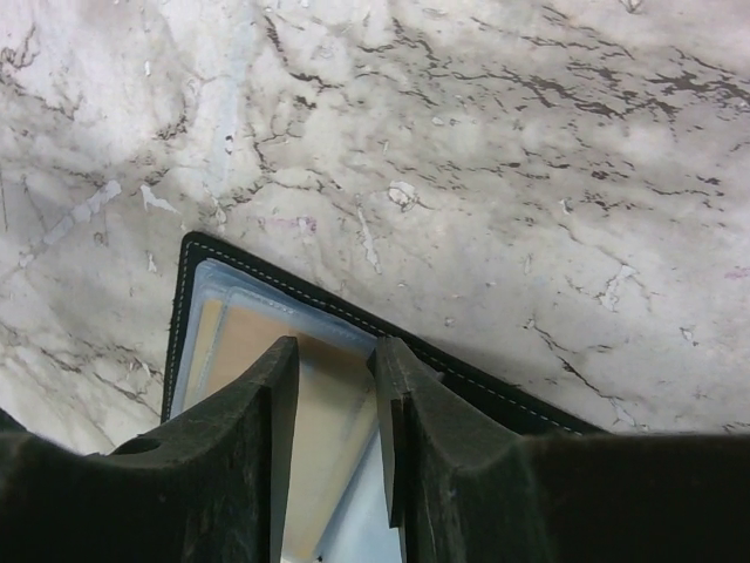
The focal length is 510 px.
(1) Please find the distance between the tan credit card at (335,401) and the gripper's fingertips.
Solution: 2.1 cm
